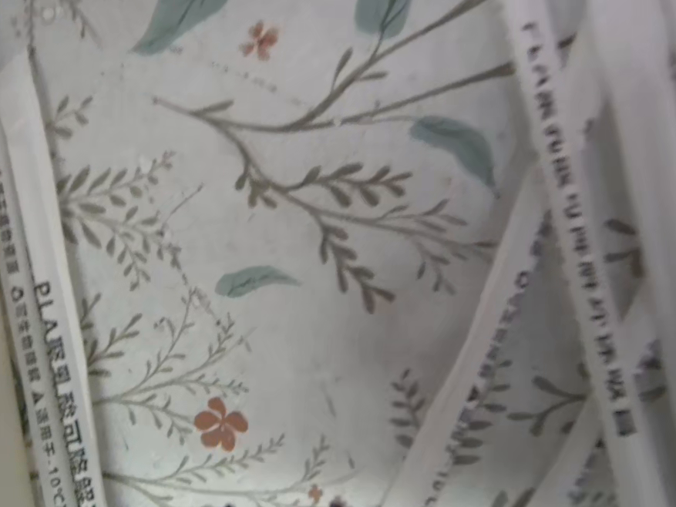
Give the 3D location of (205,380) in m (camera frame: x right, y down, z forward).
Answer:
(-0.039, 0.034, 0.145)

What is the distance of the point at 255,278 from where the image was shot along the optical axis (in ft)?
0.476

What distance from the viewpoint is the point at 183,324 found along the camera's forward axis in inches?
5.76

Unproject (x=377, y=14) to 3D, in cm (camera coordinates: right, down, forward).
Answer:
(1.0, -6.2, 14.5)

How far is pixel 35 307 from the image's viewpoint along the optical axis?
0.491ft

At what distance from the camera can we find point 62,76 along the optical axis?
15.2 cm

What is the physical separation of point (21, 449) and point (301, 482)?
0.281 ft

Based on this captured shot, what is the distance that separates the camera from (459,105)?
14.3 cm

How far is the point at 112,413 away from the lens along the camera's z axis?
147 mm

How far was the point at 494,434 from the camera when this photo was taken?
0.457 feet

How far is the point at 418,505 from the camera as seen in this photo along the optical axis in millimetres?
134

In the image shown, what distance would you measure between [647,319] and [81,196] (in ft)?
0.511

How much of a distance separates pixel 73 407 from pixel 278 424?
62 millimetres

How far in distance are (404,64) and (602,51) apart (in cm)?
4.7

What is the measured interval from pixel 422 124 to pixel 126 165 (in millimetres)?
86

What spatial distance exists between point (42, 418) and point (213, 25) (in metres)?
0.121

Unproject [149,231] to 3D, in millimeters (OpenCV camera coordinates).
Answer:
(-56, -6, 148)

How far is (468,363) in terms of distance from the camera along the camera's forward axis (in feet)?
0.452
